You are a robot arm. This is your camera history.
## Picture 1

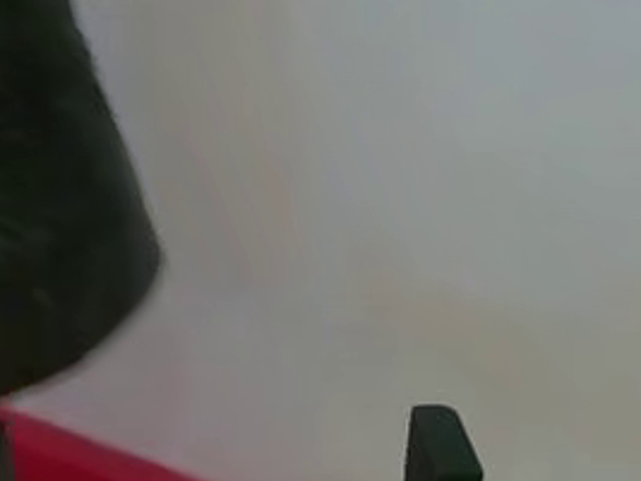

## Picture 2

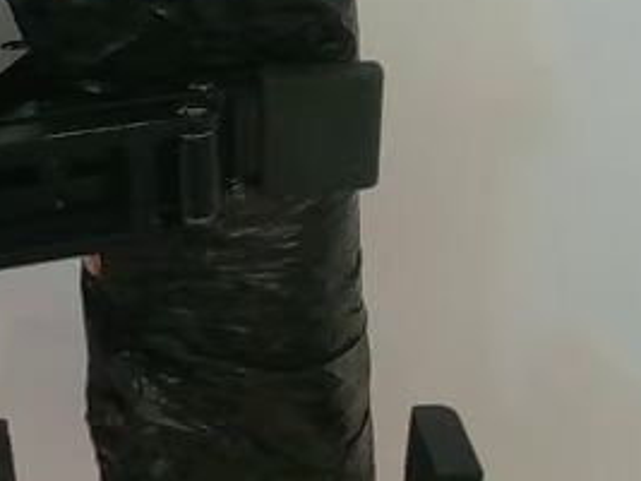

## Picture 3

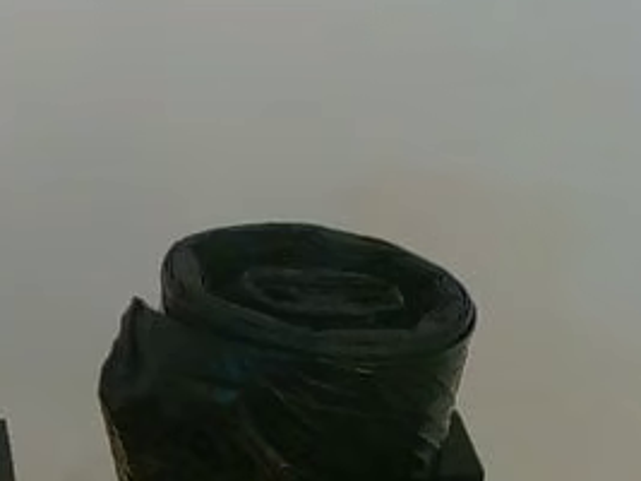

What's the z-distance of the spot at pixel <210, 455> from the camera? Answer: About 5.4 in
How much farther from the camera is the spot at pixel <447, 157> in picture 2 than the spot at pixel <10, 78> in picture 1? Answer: 3.4 in
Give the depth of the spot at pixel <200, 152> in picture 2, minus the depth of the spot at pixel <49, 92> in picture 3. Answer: -5.1 in
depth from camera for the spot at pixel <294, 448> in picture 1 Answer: About 14.2 in
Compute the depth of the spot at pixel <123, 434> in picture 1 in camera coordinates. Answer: About 15.4 in
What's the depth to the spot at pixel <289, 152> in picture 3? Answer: About 10.2 in
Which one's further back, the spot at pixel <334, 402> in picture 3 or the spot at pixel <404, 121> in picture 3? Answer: The spot at pixel <404, 121> in picture 3
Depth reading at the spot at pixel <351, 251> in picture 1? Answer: About 12.3 in
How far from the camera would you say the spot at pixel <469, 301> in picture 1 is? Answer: About 12.0 in
